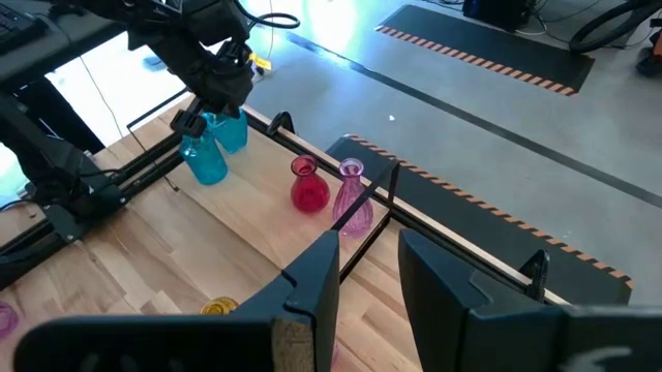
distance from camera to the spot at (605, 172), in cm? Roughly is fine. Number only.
172
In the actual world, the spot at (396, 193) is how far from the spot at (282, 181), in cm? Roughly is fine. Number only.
112
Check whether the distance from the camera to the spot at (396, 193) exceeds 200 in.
Nope.
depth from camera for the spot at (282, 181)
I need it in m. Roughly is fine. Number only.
0.64
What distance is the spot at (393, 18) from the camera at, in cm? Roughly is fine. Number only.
274
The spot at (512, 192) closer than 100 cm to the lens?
Nope.
